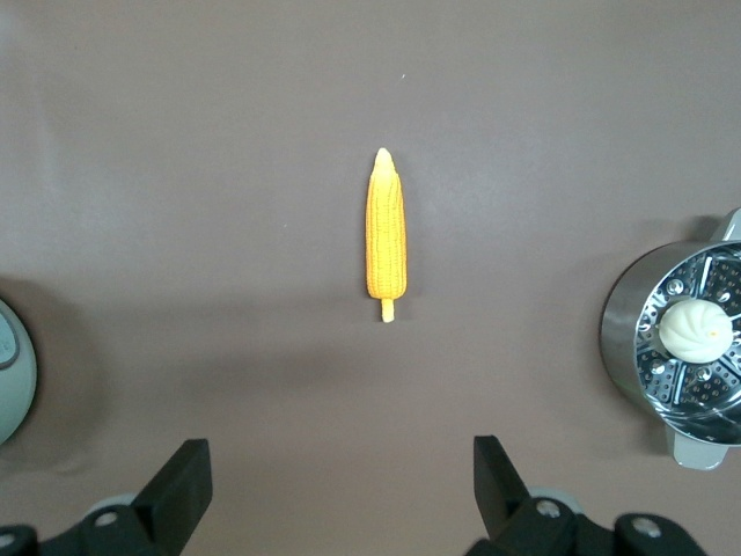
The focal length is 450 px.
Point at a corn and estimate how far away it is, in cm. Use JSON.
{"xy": [384, 222], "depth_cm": 52.7}
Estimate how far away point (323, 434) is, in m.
0.592
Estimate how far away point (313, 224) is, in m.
0.567
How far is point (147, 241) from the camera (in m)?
0.571
